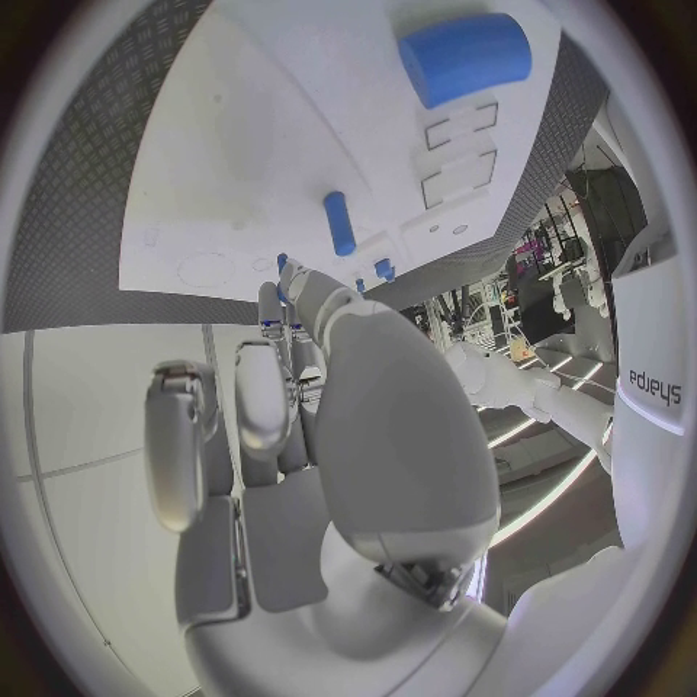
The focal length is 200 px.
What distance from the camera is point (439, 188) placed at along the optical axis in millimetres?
133

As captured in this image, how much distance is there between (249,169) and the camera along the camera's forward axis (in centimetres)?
9.7

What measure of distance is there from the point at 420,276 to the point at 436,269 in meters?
0.040

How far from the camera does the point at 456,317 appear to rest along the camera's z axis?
0.760 m

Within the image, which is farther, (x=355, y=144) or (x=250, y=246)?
(x=250, y=246)

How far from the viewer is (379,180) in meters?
0.139

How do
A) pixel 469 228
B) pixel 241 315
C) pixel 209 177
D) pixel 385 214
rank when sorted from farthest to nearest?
pixel 241 315 → pixel 469 228 → pixel 385 214 → pixel 209 177

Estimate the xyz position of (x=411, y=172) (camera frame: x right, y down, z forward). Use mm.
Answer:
(58, -118, 133)

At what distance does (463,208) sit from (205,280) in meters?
0.317

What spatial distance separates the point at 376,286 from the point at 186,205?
0.361 m

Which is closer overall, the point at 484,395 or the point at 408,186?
the point at 408,186

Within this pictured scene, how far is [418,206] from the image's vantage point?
177 mm

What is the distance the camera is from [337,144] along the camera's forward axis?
0.332ft

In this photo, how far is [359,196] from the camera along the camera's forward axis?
0.499 ft

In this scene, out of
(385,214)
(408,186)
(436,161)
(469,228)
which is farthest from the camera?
(469,228)

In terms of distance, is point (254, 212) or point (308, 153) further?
point (254, 212)

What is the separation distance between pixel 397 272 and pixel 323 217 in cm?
21.6

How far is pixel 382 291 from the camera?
0.446 metres

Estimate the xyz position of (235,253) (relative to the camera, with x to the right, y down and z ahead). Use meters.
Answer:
(-0.108, -0.077, 0.173)

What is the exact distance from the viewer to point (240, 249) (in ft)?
0.555

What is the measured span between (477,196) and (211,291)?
0.342 metres

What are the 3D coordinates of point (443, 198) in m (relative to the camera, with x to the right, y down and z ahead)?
(0.094, -0.110, 0.146)

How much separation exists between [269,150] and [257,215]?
0.179ft
